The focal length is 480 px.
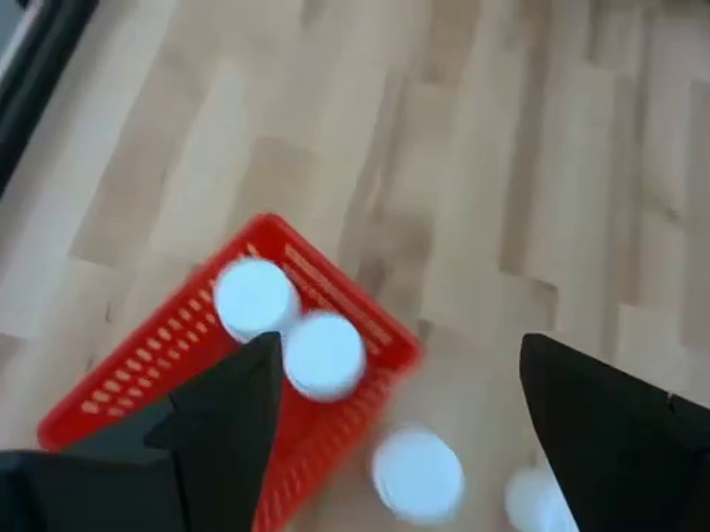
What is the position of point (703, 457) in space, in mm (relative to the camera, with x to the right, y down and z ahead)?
(42, 23, 56)

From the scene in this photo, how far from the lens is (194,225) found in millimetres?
306

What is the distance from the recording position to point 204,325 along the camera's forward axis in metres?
0.28

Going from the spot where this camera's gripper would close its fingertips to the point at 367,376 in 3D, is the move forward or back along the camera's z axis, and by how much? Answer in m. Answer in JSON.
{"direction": "forward", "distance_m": 0.147}

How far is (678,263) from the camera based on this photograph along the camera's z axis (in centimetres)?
32.7

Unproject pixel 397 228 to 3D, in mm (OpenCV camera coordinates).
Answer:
(28, -25, 317)

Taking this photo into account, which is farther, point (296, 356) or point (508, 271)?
point (508, 271)

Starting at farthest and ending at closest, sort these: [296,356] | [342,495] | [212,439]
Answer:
[342,495] → [296,356] → [212,439]

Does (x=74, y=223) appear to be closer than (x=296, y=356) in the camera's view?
No

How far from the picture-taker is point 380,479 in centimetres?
21.6

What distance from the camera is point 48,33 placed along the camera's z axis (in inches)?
12.55

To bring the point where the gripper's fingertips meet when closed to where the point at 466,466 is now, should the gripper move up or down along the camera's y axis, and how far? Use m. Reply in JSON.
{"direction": "down", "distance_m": 0.098}

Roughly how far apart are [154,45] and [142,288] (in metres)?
0.18

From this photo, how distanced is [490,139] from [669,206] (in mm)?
137

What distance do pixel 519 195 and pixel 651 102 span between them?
0.14 m

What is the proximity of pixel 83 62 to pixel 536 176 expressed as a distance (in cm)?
32.4

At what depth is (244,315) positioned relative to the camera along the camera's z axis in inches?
8.70

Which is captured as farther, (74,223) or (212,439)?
(74,223)

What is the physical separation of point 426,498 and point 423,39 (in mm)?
312

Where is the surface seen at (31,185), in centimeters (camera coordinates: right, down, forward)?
(-20.6, -5.1, 30.5)

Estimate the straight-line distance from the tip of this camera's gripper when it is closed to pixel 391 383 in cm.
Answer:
13.3

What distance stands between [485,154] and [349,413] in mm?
202

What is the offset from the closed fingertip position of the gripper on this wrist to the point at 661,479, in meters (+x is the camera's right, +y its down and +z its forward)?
(0.030, 0.008, -0.047)

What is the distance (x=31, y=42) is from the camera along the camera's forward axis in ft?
1.03

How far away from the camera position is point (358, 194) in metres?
0.32

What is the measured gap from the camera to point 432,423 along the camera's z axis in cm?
28.5

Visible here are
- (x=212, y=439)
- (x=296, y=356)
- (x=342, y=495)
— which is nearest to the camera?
(x=212, y=439)
